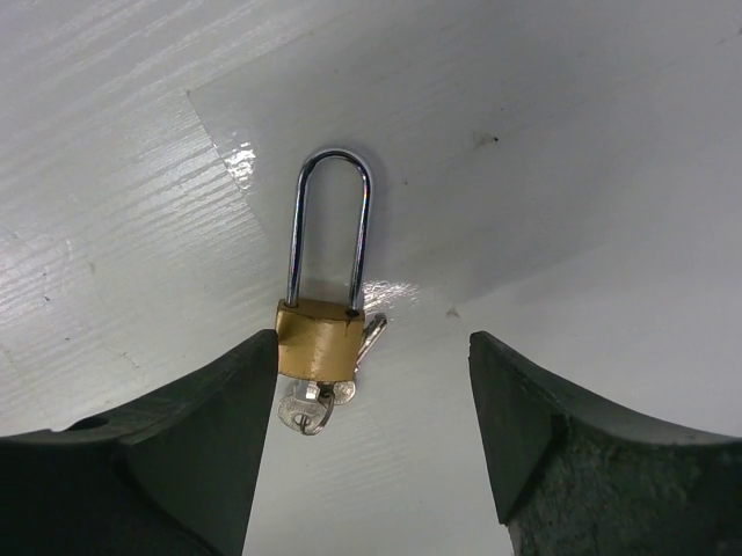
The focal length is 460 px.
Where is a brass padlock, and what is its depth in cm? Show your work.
Location: (320, 333)
Edges: (312, 380), (343, 149)
Apparent size = √((343 - 312)² + (380 - 149)²) = 233 px
Actual size ≈ 7.9 cm
Depth = focal length × actual size / apparent size = 460 × 7.9 / 233 = 15.6 cm
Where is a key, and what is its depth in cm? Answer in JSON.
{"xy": [343, 390], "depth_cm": 17.8}
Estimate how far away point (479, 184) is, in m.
0.14
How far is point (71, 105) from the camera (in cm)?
12.8
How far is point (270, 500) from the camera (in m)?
0.21
